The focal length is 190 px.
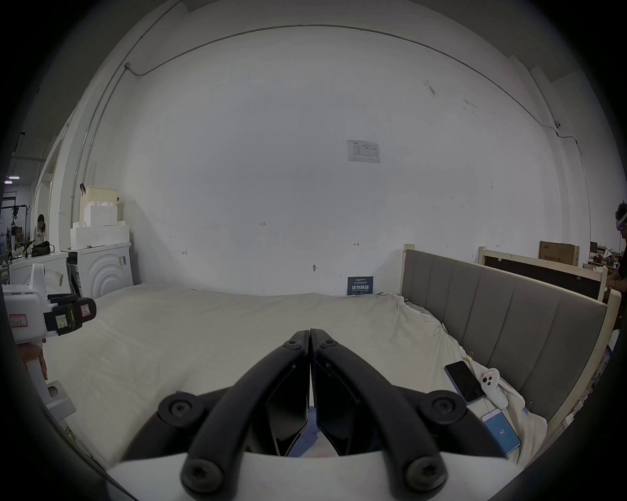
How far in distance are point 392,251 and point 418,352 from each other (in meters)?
0.780

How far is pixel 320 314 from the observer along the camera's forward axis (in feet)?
2.864

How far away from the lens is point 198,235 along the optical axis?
1180 mm

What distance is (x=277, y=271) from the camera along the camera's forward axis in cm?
120.3

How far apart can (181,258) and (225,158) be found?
0.822 meters

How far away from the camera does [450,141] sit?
1.087 m

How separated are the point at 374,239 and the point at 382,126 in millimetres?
842

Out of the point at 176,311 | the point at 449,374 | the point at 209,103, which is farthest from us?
the point at 209,103

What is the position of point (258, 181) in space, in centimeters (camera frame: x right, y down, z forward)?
(-36.5, -46.4, 114.2)

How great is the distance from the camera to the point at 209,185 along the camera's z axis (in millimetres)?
1142

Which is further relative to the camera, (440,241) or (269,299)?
(440,241)

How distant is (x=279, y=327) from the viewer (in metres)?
0.743

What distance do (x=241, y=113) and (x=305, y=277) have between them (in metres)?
1.316

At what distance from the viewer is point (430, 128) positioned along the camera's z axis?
108.0 centimetres

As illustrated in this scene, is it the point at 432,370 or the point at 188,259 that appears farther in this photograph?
the point at 188,259

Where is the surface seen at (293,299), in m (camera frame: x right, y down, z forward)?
(-0.125, 0.292, 1.092)

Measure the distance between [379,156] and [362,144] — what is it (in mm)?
145

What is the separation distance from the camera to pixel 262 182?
114.4cm

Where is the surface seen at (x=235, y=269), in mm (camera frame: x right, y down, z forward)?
(-539, 125, 1202)

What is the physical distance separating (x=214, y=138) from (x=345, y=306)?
147.8cm

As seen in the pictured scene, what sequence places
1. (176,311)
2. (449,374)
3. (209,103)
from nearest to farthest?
(449,374)
(176,311)
(209,103)

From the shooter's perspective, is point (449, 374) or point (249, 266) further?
point (249, 266)

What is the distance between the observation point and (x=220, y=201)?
115.5 centimetres
